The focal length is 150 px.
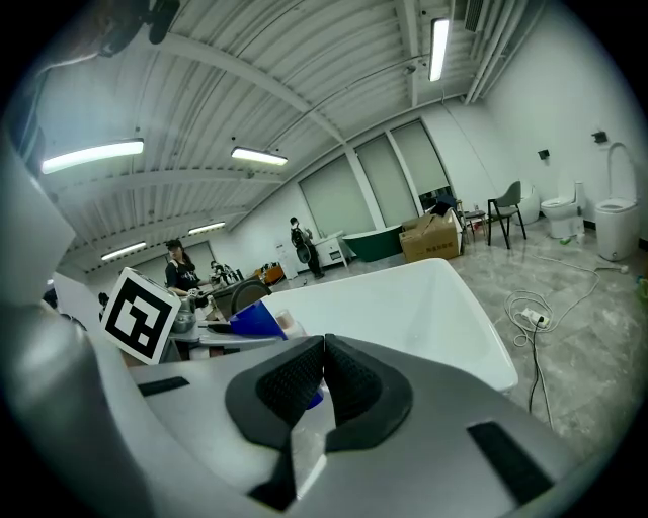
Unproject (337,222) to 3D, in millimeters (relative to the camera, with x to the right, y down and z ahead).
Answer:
(336, -979, 3969)

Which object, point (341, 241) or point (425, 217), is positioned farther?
point (341, 241)

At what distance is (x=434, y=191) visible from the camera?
9.042 feet

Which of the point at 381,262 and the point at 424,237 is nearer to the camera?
the point at 424,237

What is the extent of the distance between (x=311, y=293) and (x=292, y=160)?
11.629ft

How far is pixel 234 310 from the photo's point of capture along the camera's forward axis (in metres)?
0.531

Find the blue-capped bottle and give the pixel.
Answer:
(316, 399)

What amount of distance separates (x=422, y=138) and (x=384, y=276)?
3663 millimetres

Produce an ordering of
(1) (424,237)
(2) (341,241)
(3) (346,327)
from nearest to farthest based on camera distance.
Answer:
(3) (346,327), (1) (424,237), (2) (341,241)

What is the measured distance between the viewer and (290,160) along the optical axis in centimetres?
327.2

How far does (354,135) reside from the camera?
9.234ft

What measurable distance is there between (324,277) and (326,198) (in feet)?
6.788

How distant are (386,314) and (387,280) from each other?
204 mm

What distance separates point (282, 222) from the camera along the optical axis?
176.33 inches

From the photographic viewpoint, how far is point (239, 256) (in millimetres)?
5526

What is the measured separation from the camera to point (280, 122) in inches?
78.14

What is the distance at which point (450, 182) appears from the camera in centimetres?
250.9

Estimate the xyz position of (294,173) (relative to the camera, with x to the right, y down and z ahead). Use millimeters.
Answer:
(-800, -2226, 3636)
